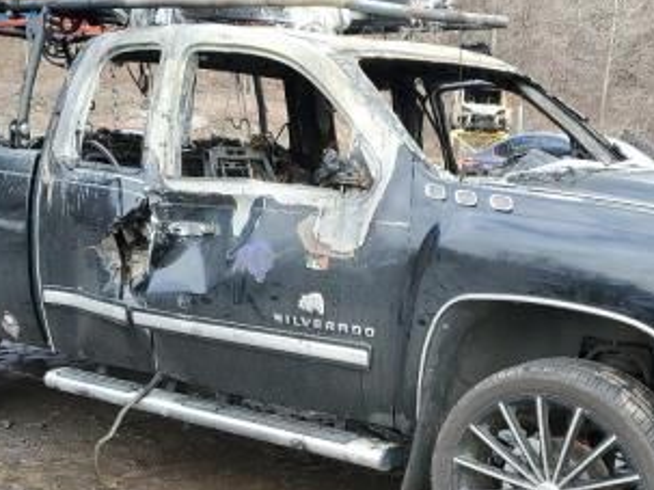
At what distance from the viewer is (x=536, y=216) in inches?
143

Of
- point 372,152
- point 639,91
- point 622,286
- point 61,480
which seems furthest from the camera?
point 639,91

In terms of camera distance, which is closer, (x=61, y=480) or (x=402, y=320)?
(x=402, y=320)

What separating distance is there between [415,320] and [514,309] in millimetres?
348

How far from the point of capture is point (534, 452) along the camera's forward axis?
3.64 metres

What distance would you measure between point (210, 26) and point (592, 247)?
1946 millimetres

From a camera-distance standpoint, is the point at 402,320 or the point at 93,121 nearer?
the point at 402,320

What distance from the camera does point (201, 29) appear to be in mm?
4601

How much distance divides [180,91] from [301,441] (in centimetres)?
155

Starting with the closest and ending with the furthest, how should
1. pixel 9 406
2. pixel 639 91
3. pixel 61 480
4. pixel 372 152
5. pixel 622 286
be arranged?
pixel 622 286, pixel 372 152, pixel 61 480, pixel 9 406, pixel 639 91

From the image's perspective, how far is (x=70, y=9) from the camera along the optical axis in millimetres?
5339

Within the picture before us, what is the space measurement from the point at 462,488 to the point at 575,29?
1465 inches

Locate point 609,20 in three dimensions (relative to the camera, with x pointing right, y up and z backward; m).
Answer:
(9.94, 7.85, -38.97)

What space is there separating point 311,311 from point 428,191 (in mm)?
637

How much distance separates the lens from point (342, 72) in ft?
13.8

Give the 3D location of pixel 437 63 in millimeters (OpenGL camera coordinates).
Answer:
(481, 785, -4838)

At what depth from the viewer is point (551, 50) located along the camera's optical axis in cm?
3877

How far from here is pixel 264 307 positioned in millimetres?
4193

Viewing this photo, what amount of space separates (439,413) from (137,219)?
5.05 feet

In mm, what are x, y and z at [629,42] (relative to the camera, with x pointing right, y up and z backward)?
(11023, 7358, -40346)

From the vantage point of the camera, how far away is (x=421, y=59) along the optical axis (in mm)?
4731

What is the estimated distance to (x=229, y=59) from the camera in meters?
4.82

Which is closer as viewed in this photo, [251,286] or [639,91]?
[251,286]
